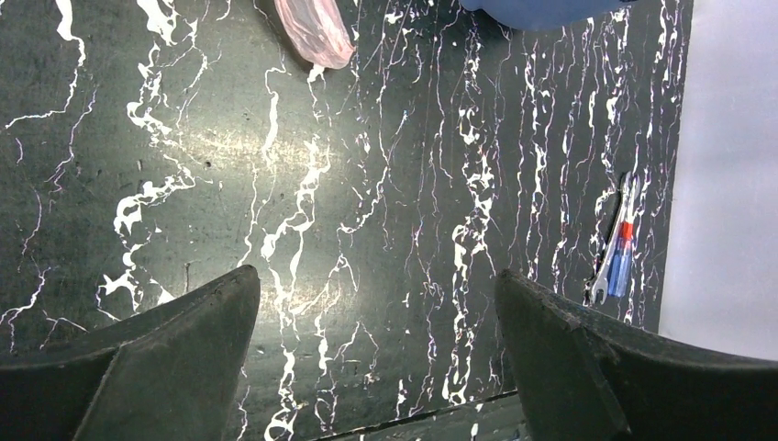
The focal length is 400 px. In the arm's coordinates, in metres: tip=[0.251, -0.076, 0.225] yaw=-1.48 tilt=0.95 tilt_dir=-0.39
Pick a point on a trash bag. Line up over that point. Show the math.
Trash bag: at (312, 20)
Spot straight below the gripper: (238, 230)
Error right in the image ≈ 0.049 m
Error up in the image ≈ 0.165 m
Image right, in the arm's axes = (cos(yaw), sin(yaw)) = (cos(-1.48), sin(-1.48)) = (0.091, -0.996)
Image up, in the arm's axes = (-sin(yaw), cos(yaw)) = (0.996, 0.091)
Move = error right · image right + error up · image up = 0.049 · (0.091, -0.996) + 0.165 · (0.996, 0.091) = (0.169, -0.034) m
New position = tip + move = (0.251, -0.076) + (0.169, -0.034) = (0.420, -0.110) m
Distance to move = √(0.169² + (-0.034)²) = 0.172 m
Lined up before moving (within 0.02 m)? 0.172 ≥ 0.02, so no
